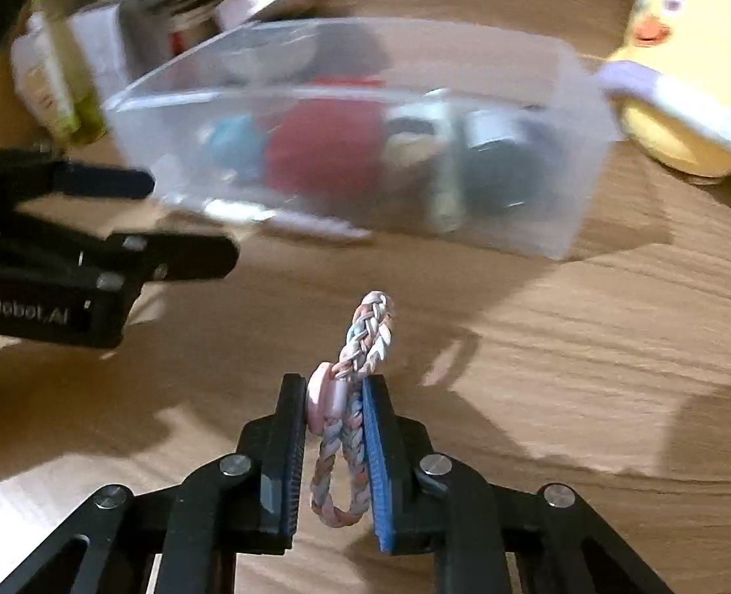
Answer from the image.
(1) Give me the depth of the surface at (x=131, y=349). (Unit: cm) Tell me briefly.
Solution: The camera is separated from the surface at (x=131, y=349) by 16.0 centimeters.
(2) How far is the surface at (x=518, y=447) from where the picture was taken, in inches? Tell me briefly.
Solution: The distance from the camera to the surface at (x=518, y=447) is 5.0 inches.
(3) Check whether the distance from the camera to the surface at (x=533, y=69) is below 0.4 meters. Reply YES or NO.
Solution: YES
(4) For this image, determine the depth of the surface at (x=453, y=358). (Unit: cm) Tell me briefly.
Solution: The estimated depth of the surface at (x=453, y=358) from the camera is 15.3 centimeters.
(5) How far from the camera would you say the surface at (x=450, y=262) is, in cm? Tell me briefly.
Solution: Looking through the camera, the surface at (x=450, y=262) is about 18.6 centimeters away.
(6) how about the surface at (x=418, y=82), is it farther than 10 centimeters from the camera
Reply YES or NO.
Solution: YES
